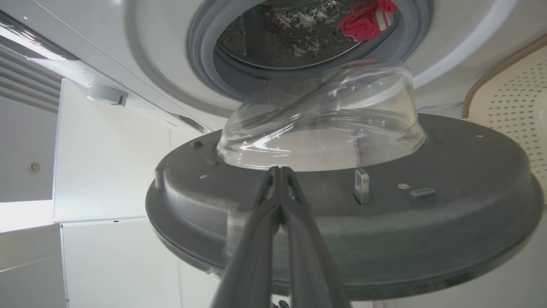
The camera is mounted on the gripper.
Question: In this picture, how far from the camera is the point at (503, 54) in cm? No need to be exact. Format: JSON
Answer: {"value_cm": 21}

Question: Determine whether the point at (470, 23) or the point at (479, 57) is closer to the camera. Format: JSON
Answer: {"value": "point at (470, 23)"}

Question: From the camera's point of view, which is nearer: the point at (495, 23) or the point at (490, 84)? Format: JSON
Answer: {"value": "point at (495, 23)"}

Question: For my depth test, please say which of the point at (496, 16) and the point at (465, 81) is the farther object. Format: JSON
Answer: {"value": "point at (465, 81)"}

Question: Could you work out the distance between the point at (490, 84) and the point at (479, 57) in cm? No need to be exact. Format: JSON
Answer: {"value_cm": 8}

